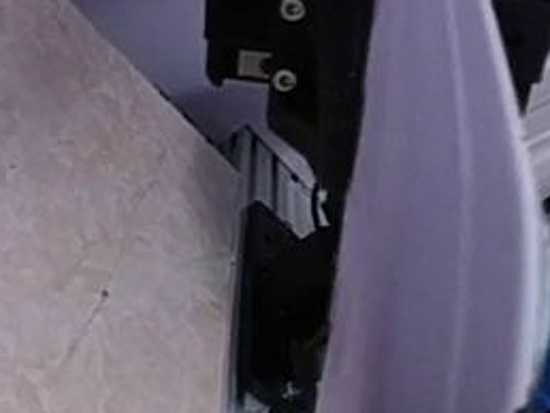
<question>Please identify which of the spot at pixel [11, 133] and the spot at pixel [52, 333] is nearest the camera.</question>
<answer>The spot at pixel [52, 333].</answer>
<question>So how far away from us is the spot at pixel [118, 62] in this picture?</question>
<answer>~22.7 inches.</answer>
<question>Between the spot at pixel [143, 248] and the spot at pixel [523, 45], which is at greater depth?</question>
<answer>The spot at pixel [143, 248].</answer>
